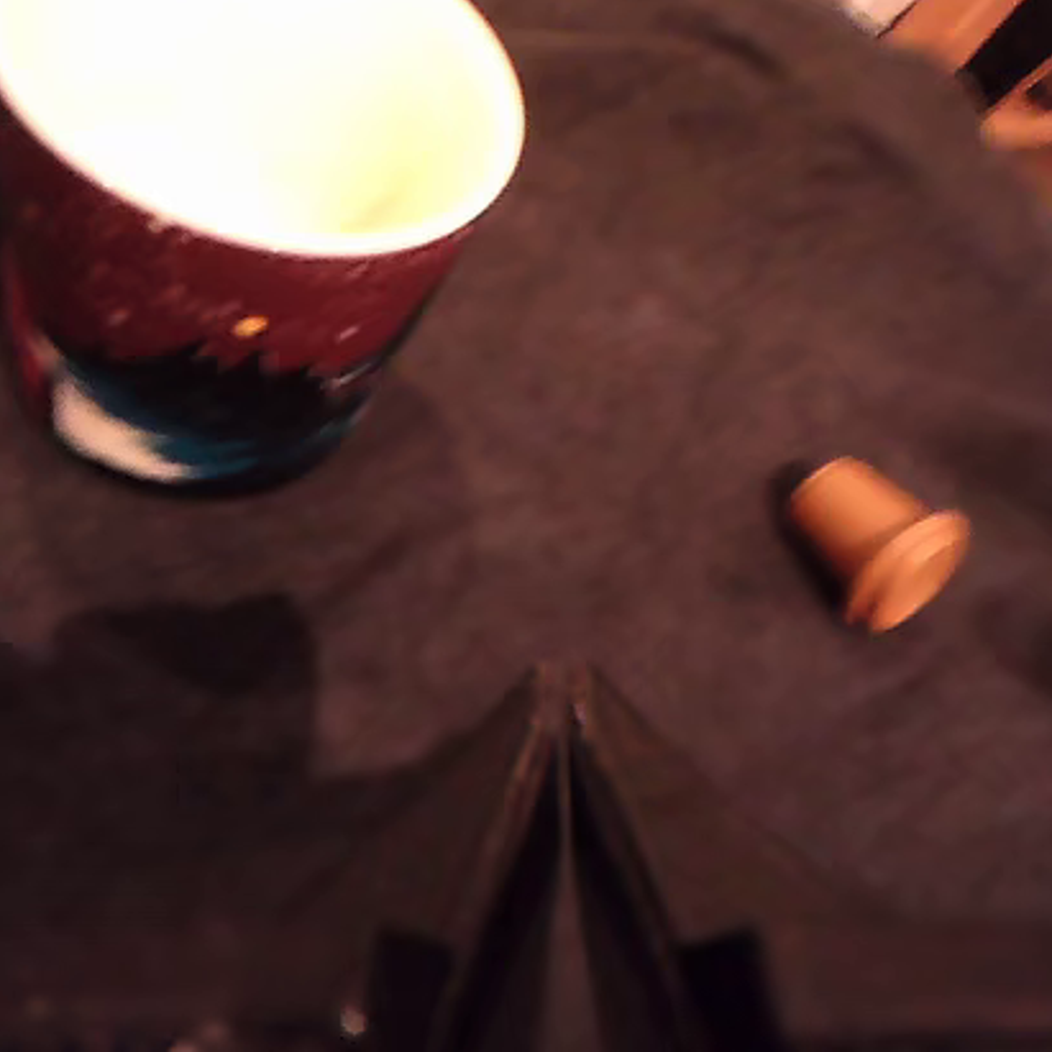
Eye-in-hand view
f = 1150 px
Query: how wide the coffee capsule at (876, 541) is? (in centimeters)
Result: Roughly 3.8cm.
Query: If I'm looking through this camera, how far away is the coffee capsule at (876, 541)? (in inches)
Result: Roughly 9.8in.
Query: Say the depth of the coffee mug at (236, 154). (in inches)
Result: Roughly 8.7in.
